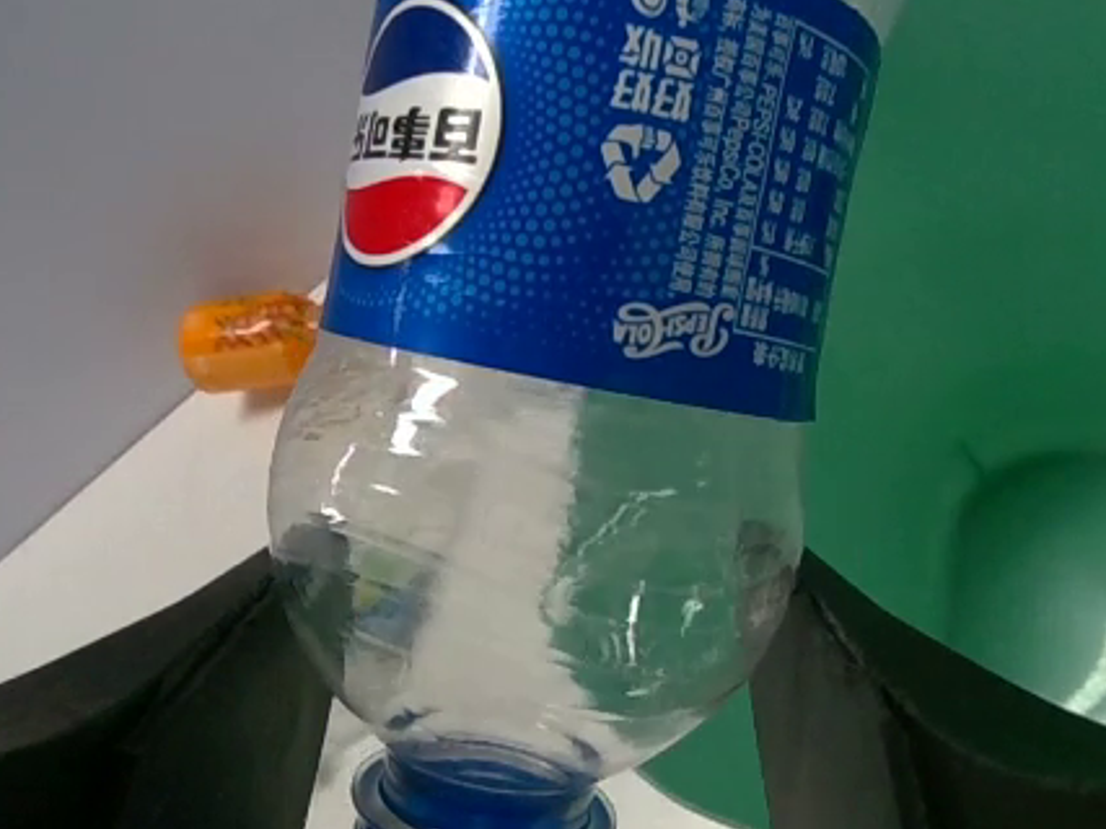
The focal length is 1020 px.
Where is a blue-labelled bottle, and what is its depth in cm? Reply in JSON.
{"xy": [540, 459], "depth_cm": 10.1}
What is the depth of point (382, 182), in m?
0.108
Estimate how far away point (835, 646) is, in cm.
9.8
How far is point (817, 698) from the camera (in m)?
0.104
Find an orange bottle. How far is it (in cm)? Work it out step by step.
Location: (239, 343)
Endpoints: (248, 297), (253, 390)
Apparent span = √((253 − 248)² + (390 − 297)²) = 93 px
Actual span ≈ 6.2 cm
Depth = focal length × actual span / apparent span = 1020 × 6.2 / 93 = 68.0 cm
